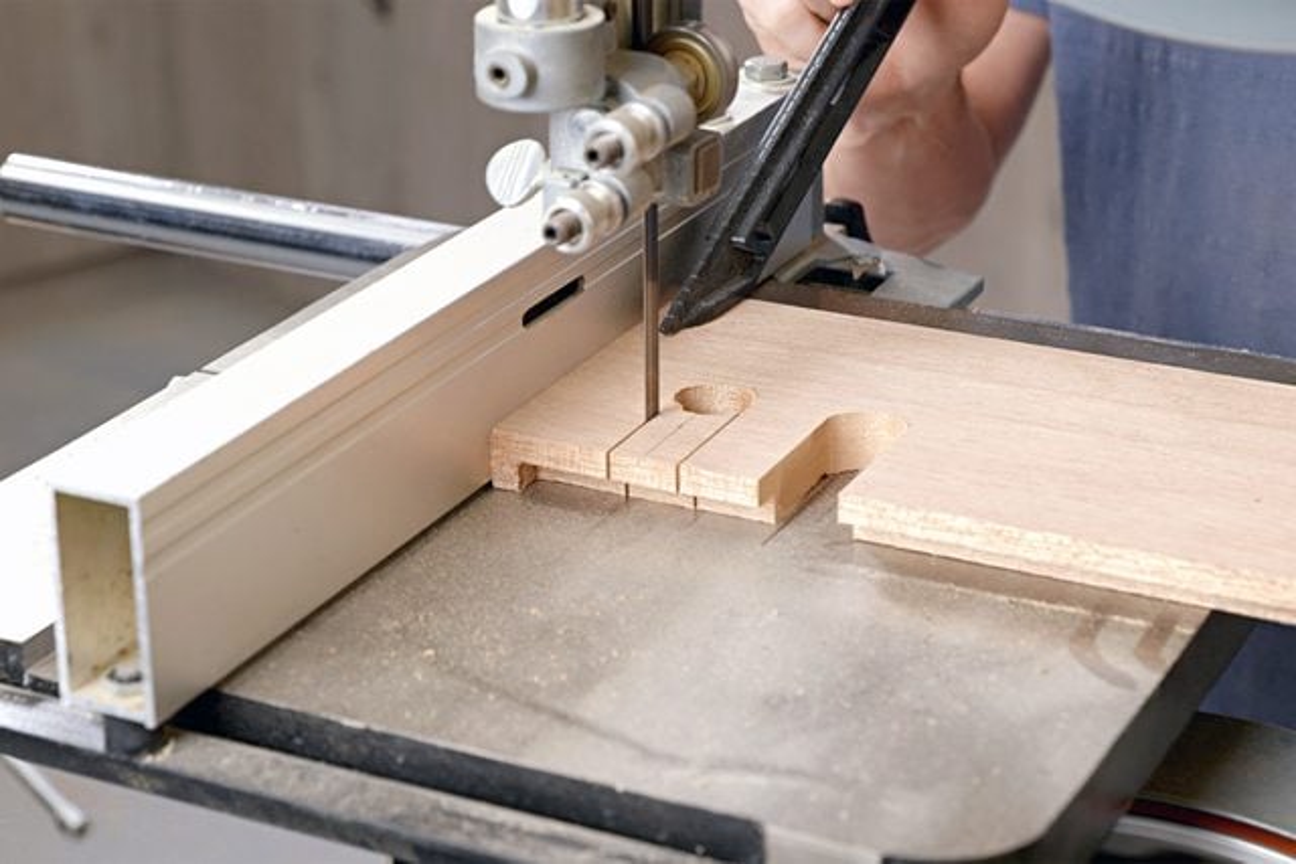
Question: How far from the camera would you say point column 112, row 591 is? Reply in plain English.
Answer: The distance between the lens and point column 112, row 591 is 0.86 m.

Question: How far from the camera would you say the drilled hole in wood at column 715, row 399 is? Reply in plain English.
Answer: The distance between the lens and the drilled hole in wood at column 715, row 399 is 1.00 m.

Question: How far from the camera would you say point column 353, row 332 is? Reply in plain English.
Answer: The distance between the lens and point column 353, row 332 is 0.92 m.

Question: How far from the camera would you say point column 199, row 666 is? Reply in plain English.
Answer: The distance between the lens and point column 199, row 666 is 0.85 m.

